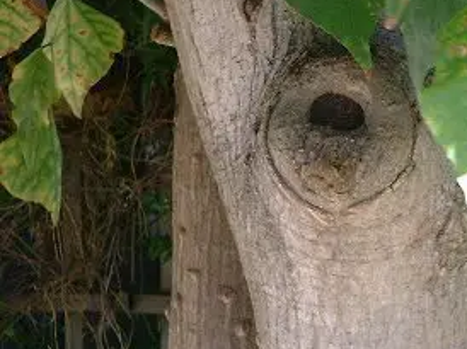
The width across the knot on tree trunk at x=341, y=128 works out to 0.1 meters.
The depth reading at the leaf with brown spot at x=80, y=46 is 1.6 meters.
